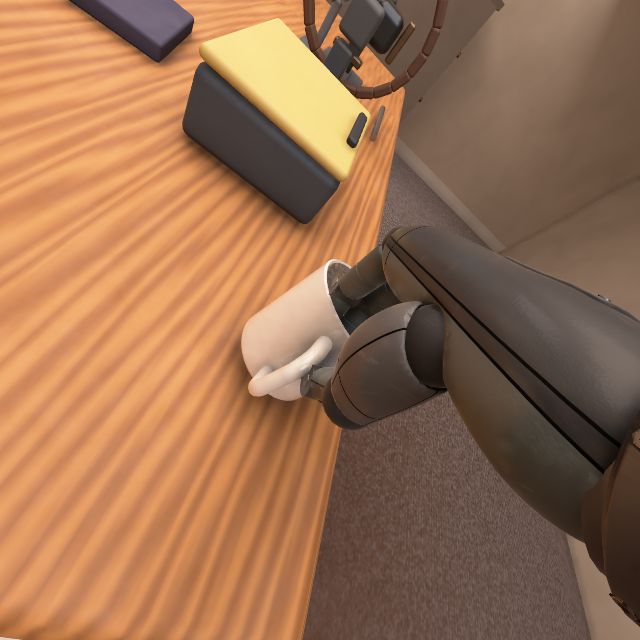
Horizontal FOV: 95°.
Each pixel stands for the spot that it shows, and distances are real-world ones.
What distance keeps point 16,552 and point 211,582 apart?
0.105 m

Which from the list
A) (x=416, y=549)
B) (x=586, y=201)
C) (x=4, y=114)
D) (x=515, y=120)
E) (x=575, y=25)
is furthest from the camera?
(x=586, y=201)

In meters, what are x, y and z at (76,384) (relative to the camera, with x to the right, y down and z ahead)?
(-0.158, 0.042, 0.188)

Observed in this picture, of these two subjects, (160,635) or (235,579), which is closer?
(160,635)

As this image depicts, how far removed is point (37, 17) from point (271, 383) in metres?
0.437

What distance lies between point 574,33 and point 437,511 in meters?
3.562

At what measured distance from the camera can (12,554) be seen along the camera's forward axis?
0.479 feet

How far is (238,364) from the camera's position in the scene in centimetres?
25.7

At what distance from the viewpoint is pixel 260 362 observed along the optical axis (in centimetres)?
22.2

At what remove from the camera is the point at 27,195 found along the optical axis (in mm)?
217

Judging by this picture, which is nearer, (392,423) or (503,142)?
(392,423)

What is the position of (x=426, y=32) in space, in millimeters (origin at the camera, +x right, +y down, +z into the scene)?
(737, -1989, 2004)

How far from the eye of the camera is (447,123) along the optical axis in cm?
287.3

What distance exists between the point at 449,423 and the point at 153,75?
1904 mm

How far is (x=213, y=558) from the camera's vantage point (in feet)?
0.626

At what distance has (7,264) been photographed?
19.3cm

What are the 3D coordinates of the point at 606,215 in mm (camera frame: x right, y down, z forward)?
(2864, -1044, 2895)

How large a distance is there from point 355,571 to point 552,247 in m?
3.688

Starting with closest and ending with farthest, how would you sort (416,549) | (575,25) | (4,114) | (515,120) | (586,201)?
(4,114) → (416,549) → (575,25) → (515,120) → (586,201)

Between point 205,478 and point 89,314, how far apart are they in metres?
0.144

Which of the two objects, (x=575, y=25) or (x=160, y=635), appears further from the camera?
(x=575, y=25)

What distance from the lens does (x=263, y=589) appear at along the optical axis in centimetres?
19.9

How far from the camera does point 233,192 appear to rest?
34.3 cm
